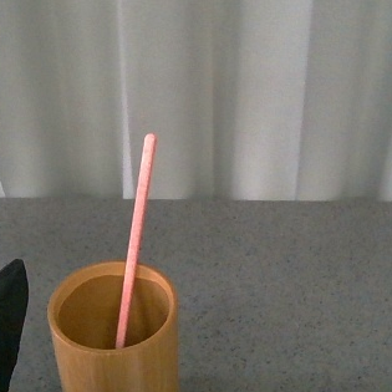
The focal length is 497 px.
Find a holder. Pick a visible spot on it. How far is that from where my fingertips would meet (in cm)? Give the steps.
Where the fingertips would meet: at (219, 274), depth ≈ 10.0 cm
Holder: at (114, 382), depth ≈ 28.9 cm
Forward = object depth - fingertip depth = 28.9 - 10.0 = 18.9 cm
Right of the fingertips ≈ -4.7 cm
Down from the fingertips ≈ 10.6 cm
Total distance = sqrt(forward^2 + right^2 + down^2) = sqrt(18.9^2 + (-4.7)^2 + 10.6^2) = 22.2 cm
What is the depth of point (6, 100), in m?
0.583
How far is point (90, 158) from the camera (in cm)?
67.3
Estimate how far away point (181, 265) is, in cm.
53.6
